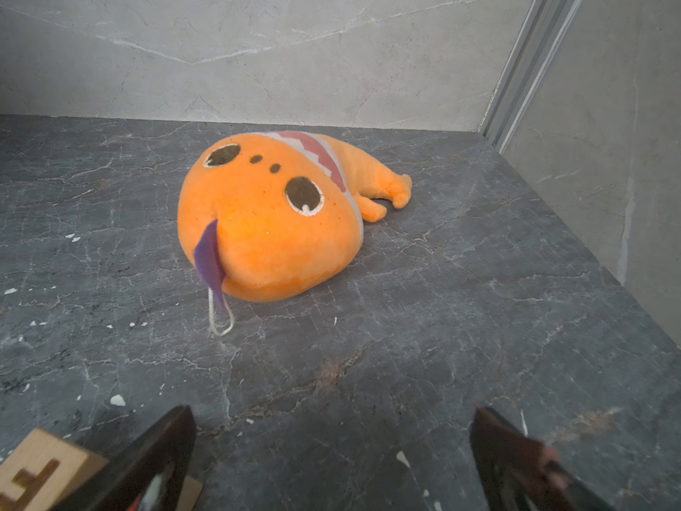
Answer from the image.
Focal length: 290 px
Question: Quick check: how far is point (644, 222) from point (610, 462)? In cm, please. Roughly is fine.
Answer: Straight line: 23 cm.

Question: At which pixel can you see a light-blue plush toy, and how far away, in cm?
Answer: I can't see the light-blue plush toy here.

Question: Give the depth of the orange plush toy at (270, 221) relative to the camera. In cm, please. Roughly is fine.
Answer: I'd say 15 cm.

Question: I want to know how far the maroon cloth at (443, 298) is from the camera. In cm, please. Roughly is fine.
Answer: This photo doesn't show any maroon cloth.

